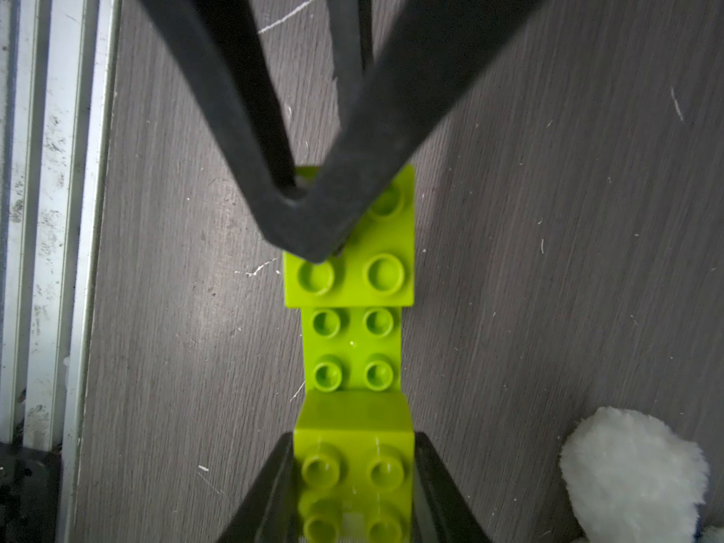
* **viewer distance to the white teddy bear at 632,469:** 6.9 inches
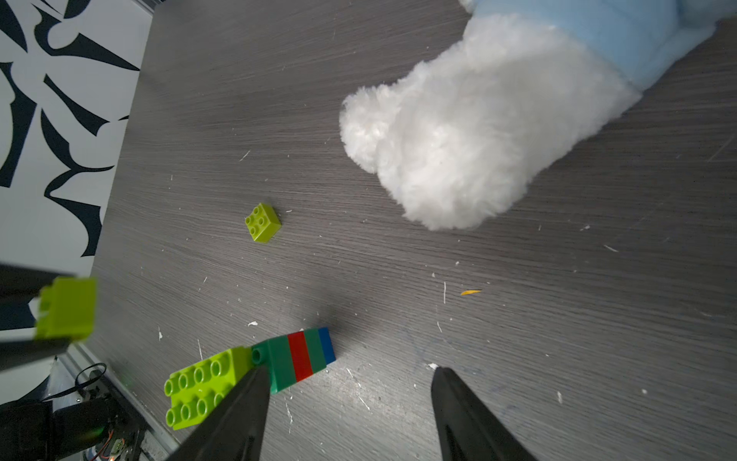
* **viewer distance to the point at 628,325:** 6.4 inches
